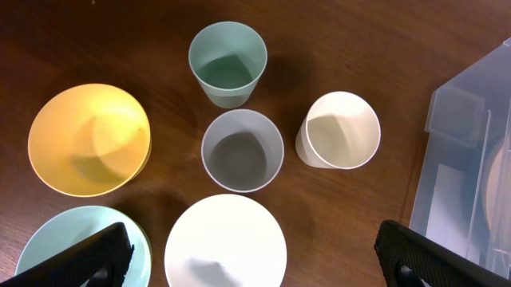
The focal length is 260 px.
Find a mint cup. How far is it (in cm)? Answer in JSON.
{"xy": [227, 53], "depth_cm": 30.6}
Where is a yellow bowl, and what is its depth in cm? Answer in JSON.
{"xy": [89, 136], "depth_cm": 30.6}
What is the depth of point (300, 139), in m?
0.284
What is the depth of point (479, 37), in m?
0.392
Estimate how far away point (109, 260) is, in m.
0.082
